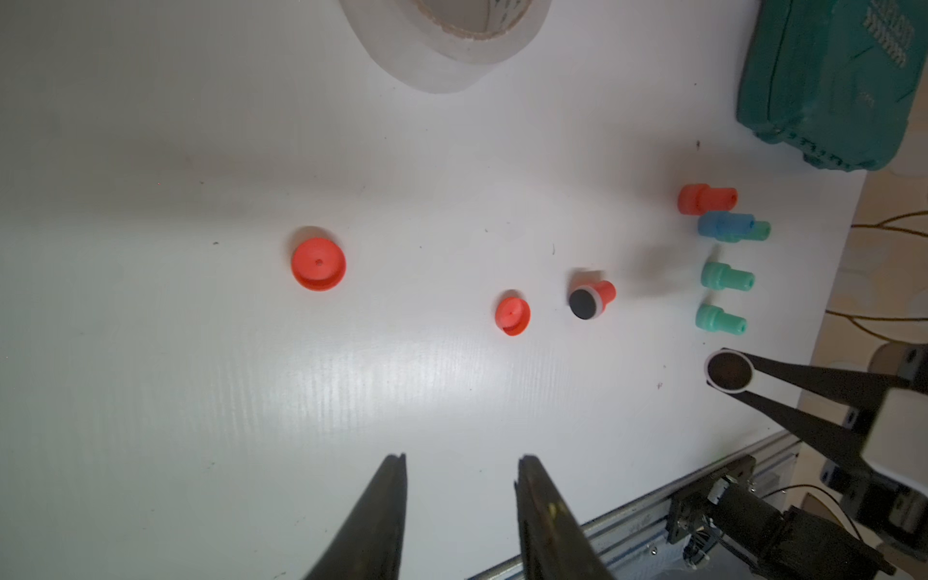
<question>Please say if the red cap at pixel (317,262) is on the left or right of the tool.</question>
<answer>From what I can see, left.</answer>
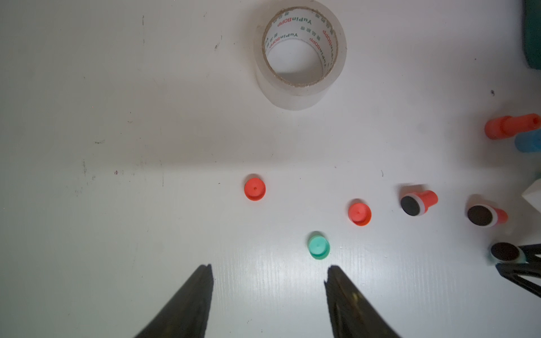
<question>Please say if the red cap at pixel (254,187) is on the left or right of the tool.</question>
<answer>From what I can see, left.</answer>
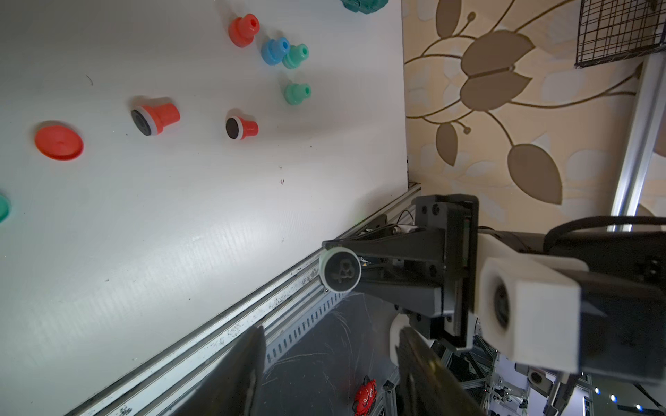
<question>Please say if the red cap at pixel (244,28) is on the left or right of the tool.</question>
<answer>From what I can see, left.</answer>
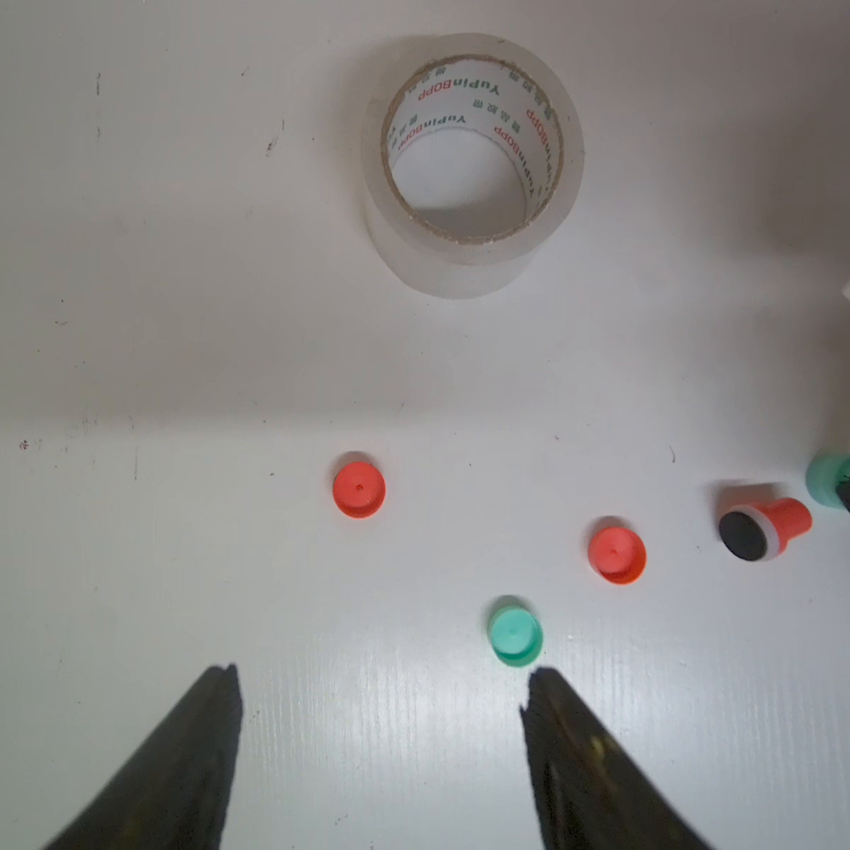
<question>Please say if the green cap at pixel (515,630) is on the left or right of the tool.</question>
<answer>From what I can see, right.</answer>
